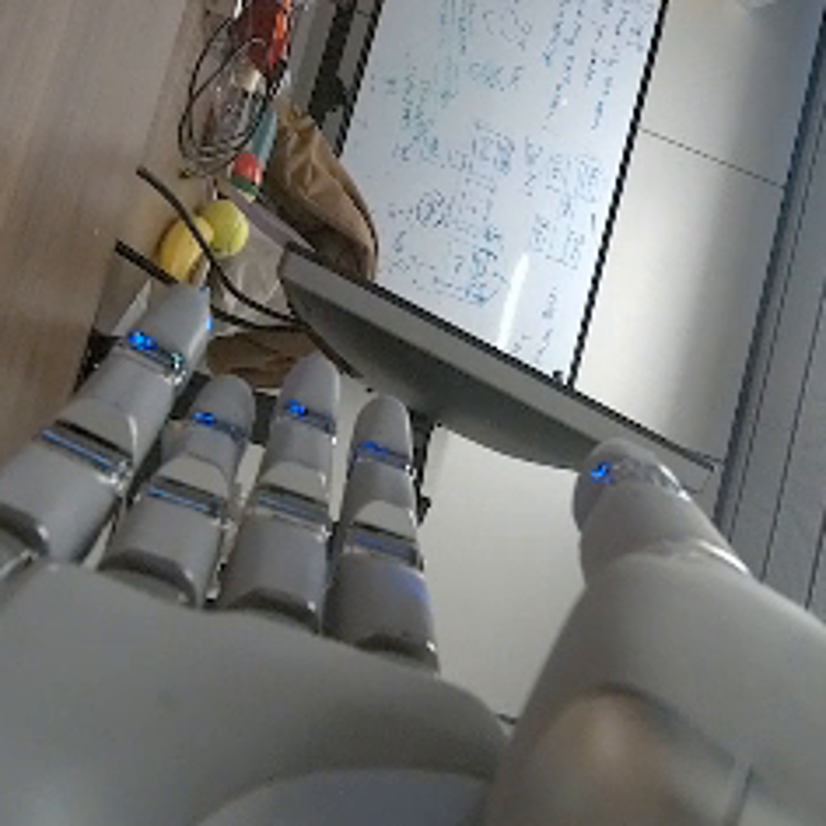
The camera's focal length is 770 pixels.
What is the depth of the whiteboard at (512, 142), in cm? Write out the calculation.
True span ≈ 75.2 cm
Opposite edges: (354, 101), (625, 171)
Apparent span = sqrt((625 - 354)^2 + (171 - 101)^2) = 280 px
Distance = focal length * true span / apparent span = 770 * 75.2 / 280 = 206.8 cm
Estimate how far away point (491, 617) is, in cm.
235.1
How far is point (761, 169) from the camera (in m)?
2.58
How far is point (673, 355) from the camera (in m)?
2.51
